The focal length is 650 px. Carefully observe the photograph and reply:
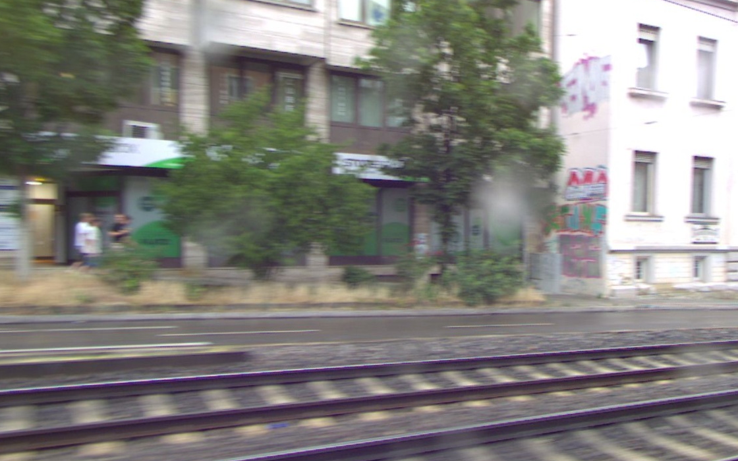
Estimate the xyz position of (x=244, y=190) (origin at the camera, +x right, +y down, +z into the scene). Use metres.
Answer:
(-2.81, -0.86, 14.94)

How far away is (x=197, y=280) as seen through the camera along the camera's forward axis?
602 inches

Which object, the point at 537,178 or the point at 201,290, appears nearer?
the point at 201,290

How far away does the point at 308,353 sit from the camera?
27.0ft

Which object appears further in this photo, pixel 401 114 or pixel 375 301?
pixel 401 114

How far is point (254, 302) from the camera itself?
15.0 metres

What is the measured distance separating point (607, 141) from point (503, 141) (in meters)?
6.36

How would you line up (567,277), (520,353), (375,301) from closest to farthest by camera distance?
(520,353) → (375,301) → (567,277)

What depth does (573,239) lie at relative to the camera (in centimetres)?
2363

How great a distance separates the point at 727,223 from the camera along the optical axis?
24955mm

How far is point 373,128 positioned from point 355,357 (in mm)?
15384

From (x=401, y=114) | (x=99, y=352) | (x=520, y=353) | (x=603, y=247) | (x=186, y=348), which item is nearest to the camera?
(x=99, y=352)

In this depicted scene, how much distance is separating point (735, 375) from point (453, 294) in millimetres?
10658

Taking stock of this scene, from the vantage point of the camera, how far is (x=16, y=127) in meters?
13.6

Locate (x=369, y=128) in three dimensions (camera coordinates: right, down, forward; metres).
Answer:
(0.06, -3.40, 22.79)

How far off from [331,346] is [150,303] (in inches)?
263

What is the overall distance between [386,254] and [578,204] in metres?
7.26

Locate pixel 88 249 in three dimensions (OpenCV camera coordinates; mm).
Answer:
(-7251, 502, 17143)

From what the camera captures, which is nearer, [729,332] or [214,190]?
[729,332]

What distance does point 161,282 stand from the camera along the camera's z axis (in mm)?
14680

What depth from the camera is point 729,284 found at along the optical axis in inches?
979

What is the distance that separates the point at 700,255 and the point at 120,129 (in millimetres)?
20998

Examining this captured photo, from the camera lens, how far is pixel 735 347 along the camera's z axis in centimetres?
978
